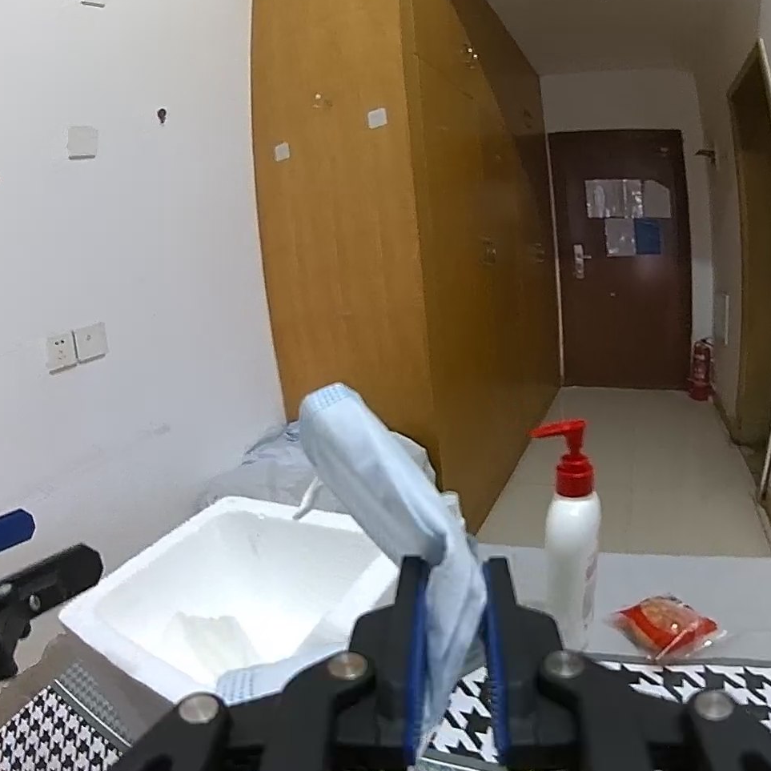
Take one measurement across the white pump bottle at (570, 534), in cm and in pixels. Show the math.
Physical span ≈ 4.0 cm
Endpoints: (544, 536), (599, 532)
Span in the image = √((599 − 544)² + (536 − 532)²) = 55 px
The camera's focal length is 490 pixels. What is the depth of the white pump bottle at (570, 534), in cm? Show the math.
Depth = focal length × physical span ÷ span in the image = 490 × 4.0 ÷ 55 = 35.6 cm
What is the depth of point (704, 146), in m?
2.737
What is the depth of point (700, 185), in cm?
293.9
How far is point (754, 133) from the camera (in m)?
1.822
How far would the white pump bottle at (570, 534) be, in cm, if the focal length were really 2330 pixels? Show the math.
Depth = focal length × physical span ÷ span in the image = 2330 × 4.0 ÷ 55 = 169.5 cm
